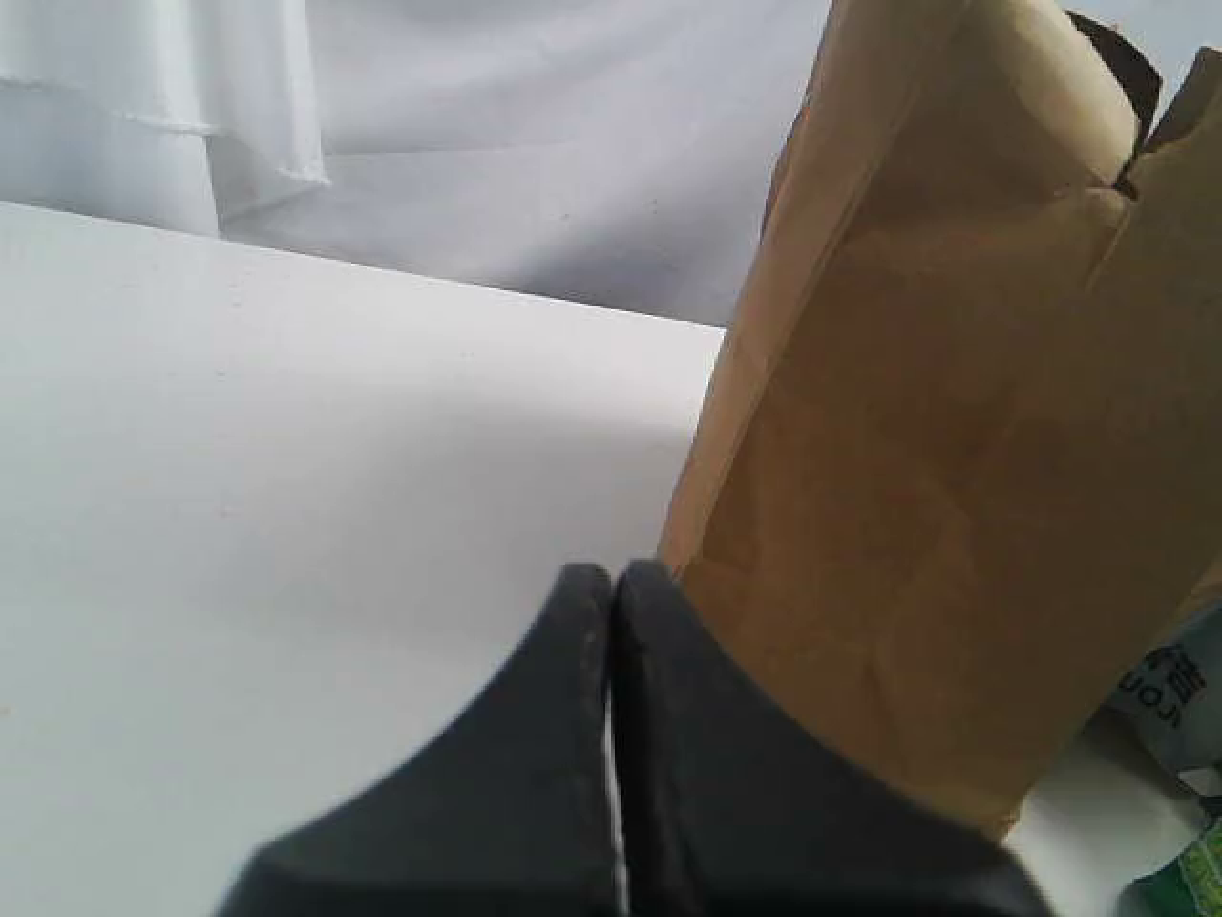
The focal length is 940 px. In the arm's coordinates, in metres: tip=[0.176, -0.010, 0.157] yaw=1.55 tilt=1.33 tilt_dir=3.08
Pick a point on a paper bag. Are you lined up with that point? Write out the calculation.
Paper bag: at (957, 423)
Where the gripper would land if lowered straight down: below the picture
Error right in the picture ≈ 0.096 m
Error up in the picture ≈ 0.120 m
Picture right, in the arm's axes = (cos(yaw), sin(yaw)) = (cos(1.55), sin(1.55)) = (0.021, 1.000)
Picture up, in the arm's axes = (-sin(yaw), cos(yaw)) = (-1.000, 0.021)
Move = error right * picture right + error up * picture up = 0.096 * (0.021, 1.000) + 0.120 * (-1.000, 0.021) = (-0.118, 0.099) m
Goal = tip + move = (0.176, -0.010) + (-0.118, 0.099) = (0.058, 0.089) m
Length of the move = sqrt((-0.118)^2 + 0.099^2) = 0.154 m
Lined up (within 0.02 m)? 0.154 >= 0.02, so no
